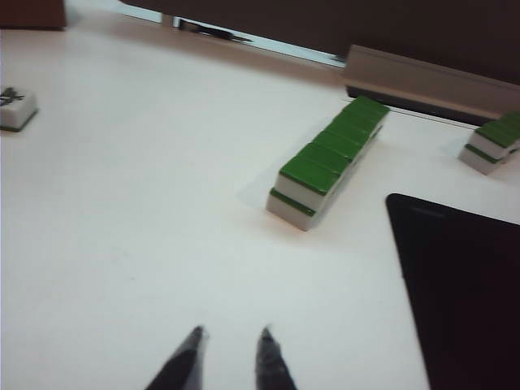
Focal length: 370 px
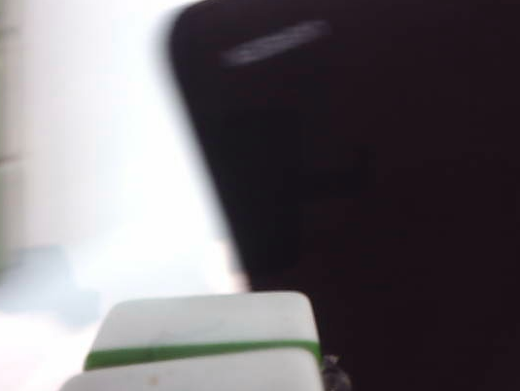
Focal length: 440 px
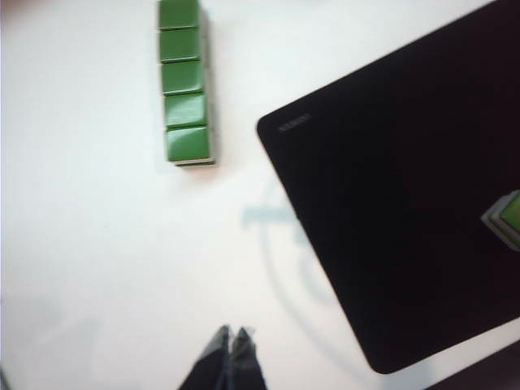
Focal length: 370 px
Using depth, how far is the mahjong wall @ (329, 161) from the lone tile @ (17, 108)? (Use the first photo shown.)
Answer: 27.7cm.
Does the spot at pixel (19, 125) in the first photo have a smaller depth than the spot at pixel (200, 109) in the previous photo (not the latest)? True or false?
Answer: False.
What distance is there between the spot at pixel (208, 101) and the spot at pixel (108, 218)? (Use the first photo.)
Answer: 23.6cm.
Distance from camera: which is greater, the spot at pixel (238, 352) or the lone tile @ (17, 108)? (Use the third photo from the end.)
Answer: The lone tile @ (17, 108).
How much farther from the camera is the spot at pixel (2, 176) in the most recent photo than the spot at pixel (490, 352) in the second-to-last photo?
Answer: 19.3cm.
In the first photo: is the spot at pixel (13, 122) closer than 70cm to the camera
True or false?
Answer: True.
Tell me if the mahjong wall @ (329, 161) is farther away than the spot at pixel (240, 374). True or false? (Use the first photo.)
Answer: True.
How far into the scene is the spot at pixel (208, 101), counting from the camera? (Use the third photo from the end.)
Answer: 46.5cm.
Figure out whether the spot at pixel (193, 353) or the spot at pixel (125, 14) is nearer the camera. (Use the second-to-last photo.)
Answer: The spot at pixel (193, 353).
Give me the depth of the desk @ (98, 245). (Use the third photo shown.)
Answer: 41.2cm.
